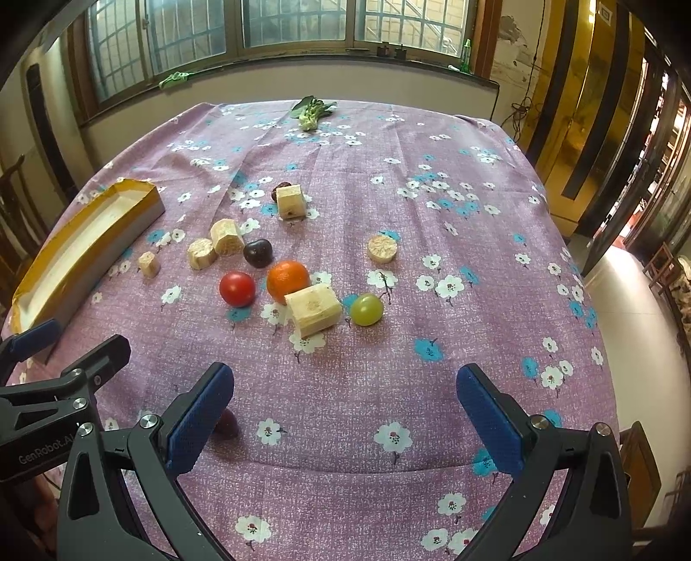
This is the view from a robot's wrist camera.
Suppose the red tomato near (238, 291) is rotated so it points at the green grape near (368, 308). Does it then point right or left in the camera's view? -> right
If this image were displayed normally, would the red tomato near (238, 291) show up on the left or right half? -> left
